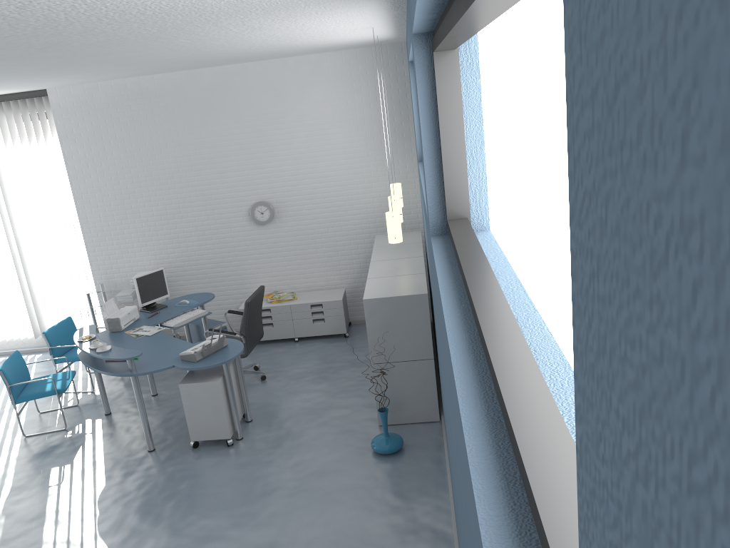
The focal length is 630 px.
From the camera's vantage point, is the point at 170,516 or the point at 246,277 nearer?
the point at 170,516

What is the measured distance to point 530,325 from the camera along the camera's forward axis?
1.92 m

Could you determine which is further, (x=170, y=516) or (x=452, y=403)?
(x=170, y=516)

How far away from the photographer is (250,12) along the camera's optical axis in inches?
130

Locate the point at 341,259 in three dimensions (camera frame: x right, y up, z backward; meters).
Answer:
(-0.29, 0.18, -7.65)

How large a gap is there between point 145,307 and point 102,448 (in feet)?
5.63

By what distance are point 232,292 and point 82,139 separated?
98.2 inches

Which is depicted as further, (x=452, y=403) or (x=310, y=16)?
(x=310, y=16)

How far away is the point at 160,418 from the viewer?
6013mm

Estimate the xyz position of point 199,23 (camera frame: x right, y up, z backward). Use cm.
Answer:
(-91, 138, -349)

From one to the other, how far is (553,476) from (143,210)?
732cm

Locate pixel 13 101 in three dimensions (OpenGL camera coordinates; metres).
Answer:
(-4.14, 2.03, -7.46)

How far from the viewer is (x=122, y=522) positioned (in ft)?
14.8

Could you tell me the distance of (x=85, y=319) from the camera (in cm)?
818

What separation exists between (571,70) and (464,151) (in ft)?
9.58

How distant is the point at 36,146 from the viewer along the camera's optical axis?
25.1ft

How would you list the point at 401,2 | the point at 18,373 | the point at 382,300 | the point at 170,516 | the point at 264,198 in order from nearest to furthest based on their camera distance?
the point at 401,2
the point at 170,516
the point at 382,300
the point at 18,373
the point at 264,198

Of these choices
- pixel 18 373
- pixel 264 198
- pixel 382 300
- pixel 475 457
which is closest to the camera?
pixel 475 457

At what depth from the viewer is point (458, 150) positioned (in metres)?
2.99

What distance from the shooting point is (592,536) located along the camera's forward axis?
0.24m

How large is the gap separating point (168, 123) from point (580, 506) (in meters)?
7.67

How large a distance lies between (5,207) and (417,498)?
6.44m

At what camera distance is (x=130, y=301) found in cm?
757
